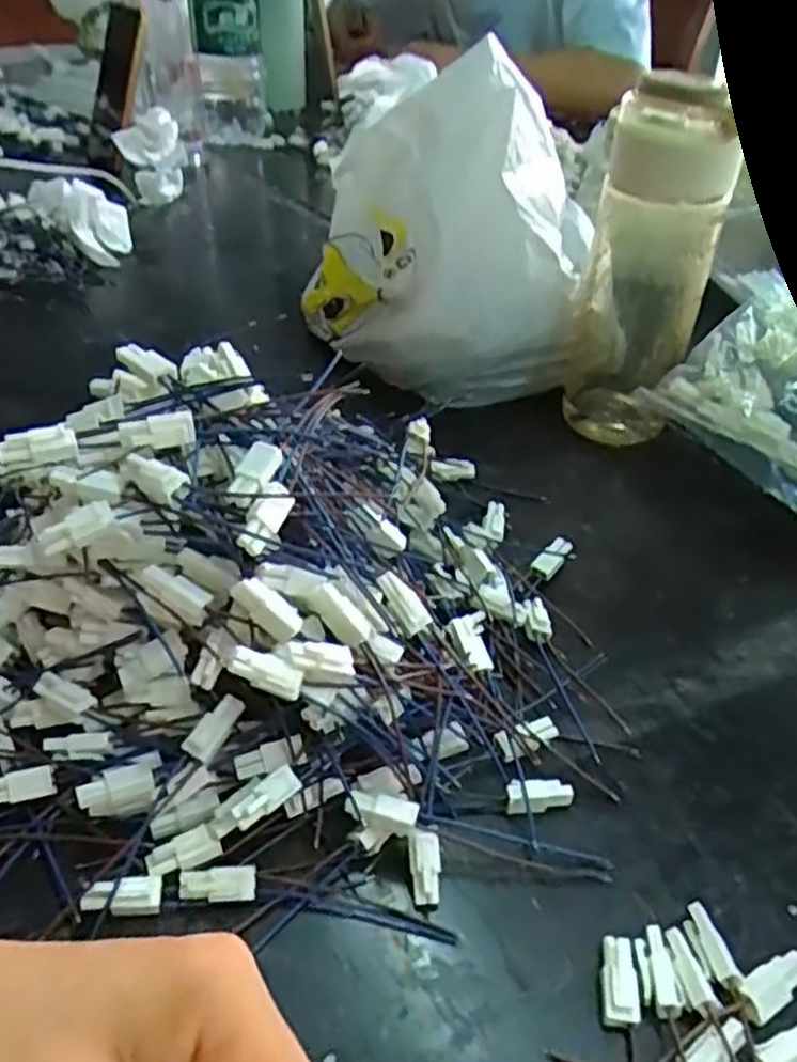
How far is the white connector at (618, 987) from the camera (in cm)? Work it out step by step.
Endpoints: (618, 937), (622, 1027)
Actual span: about 2.9 cm
Apparent span = sqrt((622 - 618)^2 + (1027 - 937)^2) = 90 px
Focal length: about 820 px
Distance from the camera = focal length * actual span / apparent span = 820 * 2.9 / 90 = 26.4 cm
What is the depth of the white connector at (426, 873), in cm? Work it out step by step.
Endpoints: (422, 829), (427, 908)
Actual span: about 2.7 cm
Apparent span = sqrt((427 - 422)^2 + (908 - 829)^2) = 79 px
Distance from the camera = focal length * actual span / apparent span = 820 * 2.7 / 79 = 28.0 cm
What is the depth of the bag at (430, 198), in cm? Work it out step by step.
Endpoints: (488, 34), (488, 406)
Actual span: about 23.8 cm
Apparent span = 406 - 34 = 372 px
Distance from the camera = focal length * actual span / apparent span = 820 * 23.8 / 372 = 52.5 cm
